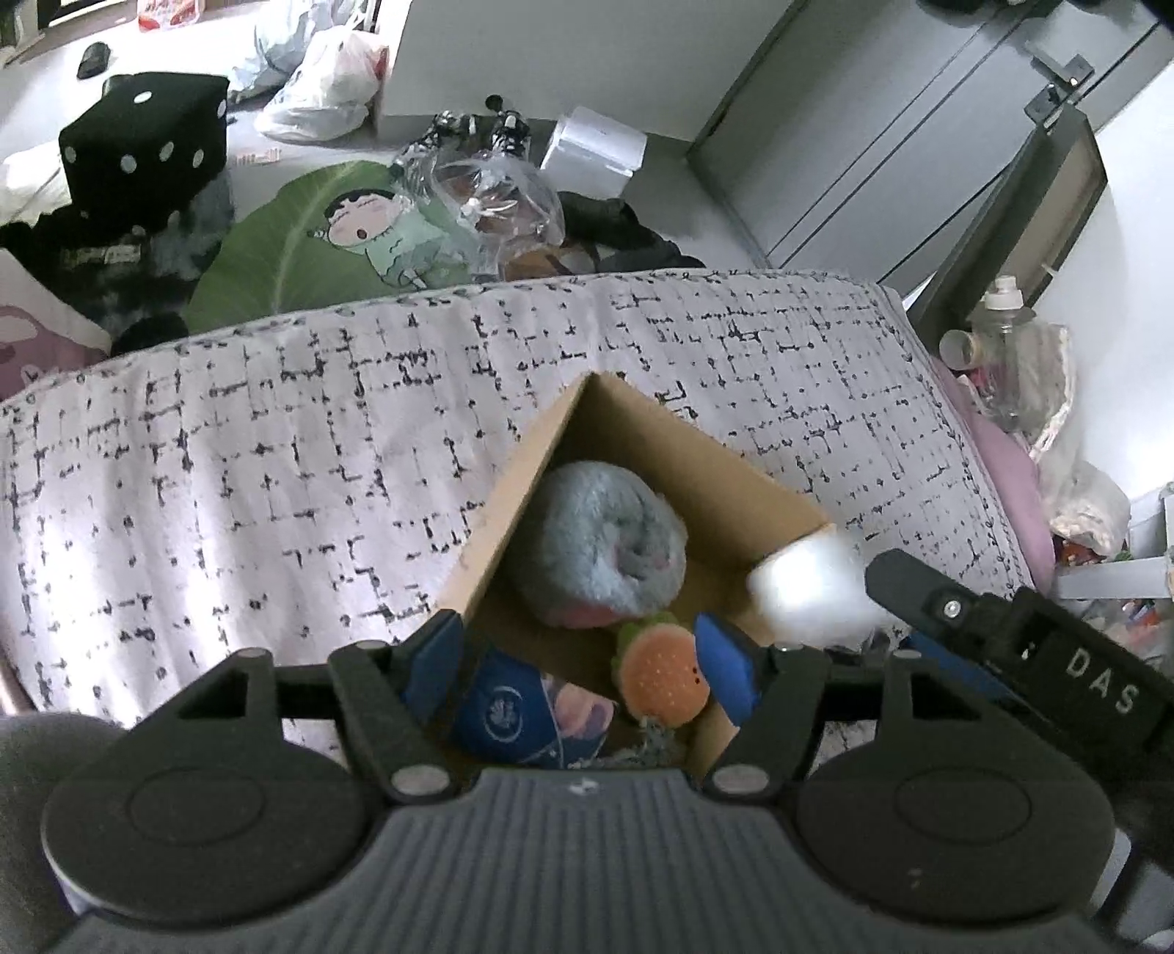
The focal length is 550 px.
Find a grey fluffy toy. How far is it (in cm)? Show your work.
Location: (596, 548)
Endpoints: (595, 461), (595, 626)
Size in the image = 626 - 461 = 165 px
True size ≈ 7.3 cm
Depth = focal length × true size / size in the image = 550 × 7.3 / 165 = 24.3 cm
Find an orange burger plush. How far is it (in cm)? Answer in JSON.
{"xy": [658, 677], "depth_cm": 25.7}
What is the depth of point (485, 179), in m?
0.951
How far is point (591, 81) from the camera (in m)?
1.050
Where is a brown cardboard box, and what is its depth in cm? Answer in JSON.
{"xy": [735, 511], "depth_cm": 28.2}
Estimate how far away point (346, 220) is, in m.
0.870
